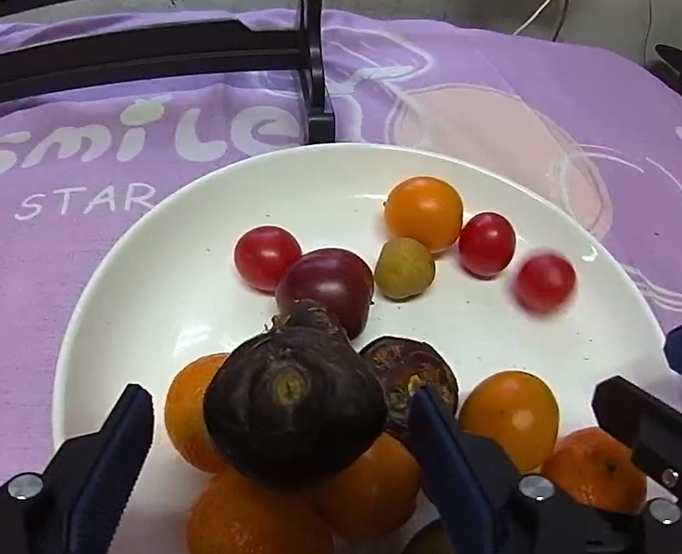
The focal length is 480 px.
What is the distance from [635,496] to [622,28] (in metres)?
1.21

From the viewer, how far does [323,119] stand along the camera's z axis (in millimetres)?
283

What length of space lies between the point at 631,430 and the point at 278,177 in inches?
7.50

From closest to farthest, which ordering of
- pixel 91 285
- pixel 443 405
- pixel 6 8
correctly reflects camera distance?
pixel 443 405 < pixel 91 285 < pixel 6 8

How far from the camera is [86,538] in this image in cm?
6.4

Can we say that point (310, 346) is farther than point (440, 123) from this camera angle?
No

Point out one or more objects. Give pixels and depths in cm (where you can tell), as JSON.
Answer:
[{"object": "large water chestnut", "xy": [293, 415]}, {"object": "white plate", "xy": [149, 307], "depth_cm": 18.5}, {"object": "dark plum", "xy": [324, 282], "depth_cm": 17.4}]

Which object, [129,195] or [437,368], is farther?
[129,195]

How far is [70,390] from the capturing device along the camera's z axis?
0.14 m

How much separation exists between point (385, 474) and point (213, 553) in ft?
0.18

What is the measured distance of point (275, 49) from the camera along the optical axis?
0.30 metres

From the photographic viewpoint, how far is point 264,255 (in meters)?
0.20

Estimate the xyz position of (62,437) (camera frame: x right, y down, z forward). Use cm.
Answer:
(-8.8, 5.3, 12.7)

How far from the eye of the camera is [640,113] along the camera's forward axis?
369 millimetres

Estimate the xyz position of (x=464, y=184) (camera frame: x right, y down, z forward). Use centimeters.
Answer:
(6.7, -4.9, 24.6)

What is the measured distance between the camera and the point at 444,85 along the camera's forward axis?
0.34 m

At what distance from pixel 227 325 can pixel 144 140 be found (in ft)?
0.50

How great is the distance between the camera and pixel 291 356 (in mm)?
119
